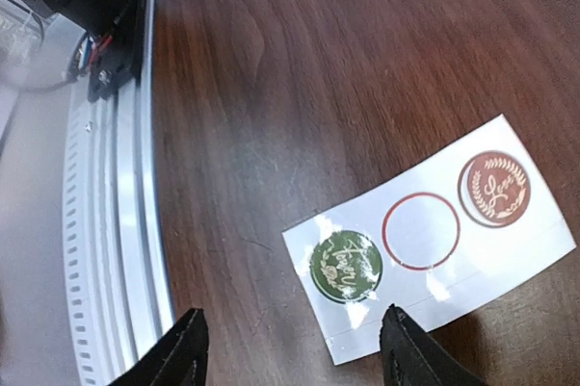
As the wrist camera sees it, which direction, right or left, takes the gripper away from contact with the brown seal near (492,184)? Return JSON.
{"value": "left"}
Would the claim 'the brown seal near (492,184) sits to the left of the green seal near (345,261) from the camera's view' be accurate? Return JSON.
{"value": "no"}
If rows were numbered upward starting from the bottom edge, which of the green seal near (345,261) or the brown seal near (492,184) would be in a higher-numbered row? Return JSON.
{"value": "the brown seal"}
